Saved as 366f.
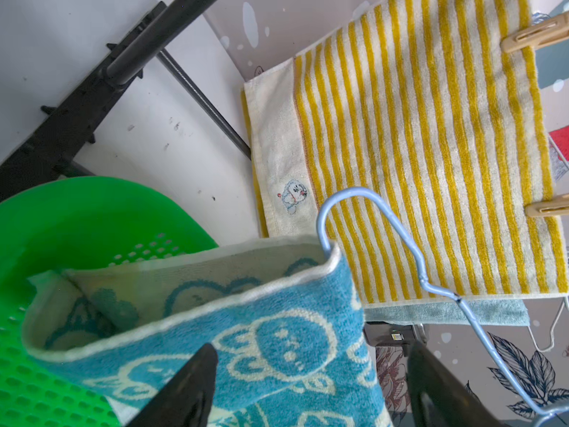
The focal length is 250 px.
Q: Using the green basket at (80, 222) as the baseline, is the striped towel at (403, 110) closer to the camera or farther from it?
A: farther
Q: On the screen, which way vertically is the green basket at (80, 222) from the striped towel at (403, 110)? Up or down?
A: down
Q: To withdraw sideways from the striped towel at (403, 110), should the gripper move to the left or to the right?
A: left
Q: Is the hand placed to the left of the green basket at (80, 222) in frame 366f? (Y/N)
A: N
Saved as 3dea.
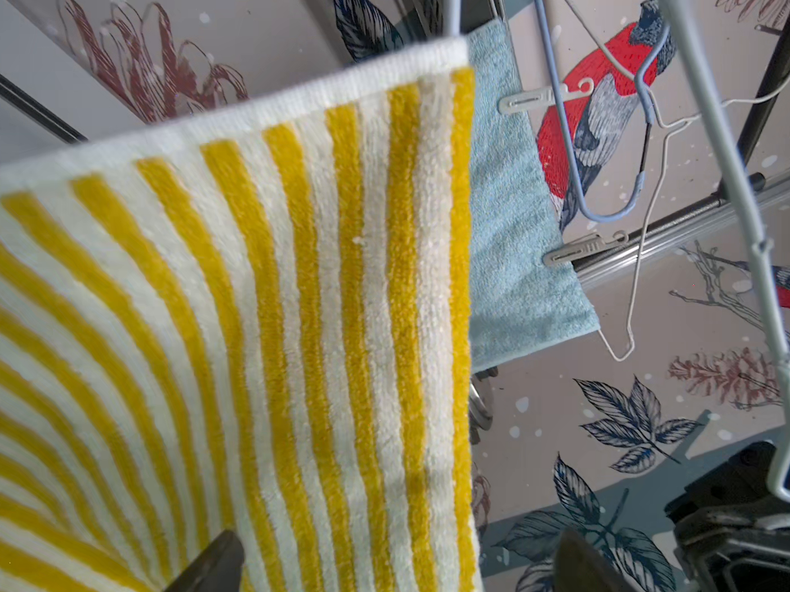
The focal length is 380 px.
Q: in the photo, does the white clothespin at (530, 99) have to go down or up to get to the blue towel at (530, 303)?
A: down
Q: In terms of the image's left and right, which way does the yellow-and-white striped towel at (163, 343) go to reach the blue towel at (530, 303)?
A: right
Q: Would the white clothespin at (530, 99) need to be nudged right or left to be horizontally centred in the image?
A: left
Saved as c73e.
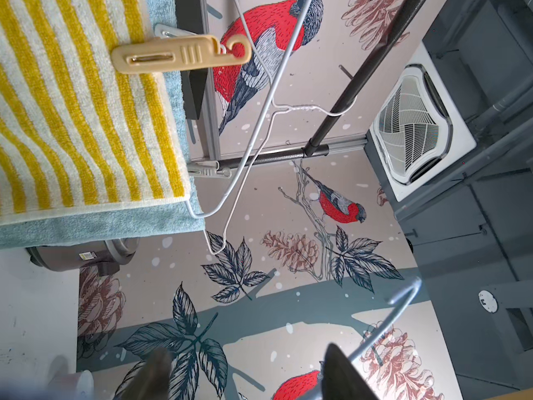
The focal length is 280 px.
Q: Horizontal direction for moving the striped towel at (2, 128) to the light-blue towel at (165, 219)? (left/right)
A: right
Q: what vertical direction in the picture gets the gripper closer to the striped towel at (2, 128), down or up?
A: up
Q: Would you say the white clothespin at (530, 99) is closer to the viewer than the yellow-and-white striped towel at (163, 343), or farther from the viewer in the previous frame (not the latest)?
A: farther
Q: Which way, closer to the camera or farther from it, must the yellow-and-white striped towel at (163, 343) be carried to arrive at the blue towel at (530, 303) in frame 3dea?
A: farther
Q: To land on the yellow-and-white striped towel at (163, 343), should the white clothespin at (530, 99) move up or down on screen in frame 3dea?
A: down
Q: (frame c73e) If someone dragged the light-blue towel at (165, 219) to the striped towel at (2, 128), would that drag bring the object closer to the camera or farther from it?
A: closer
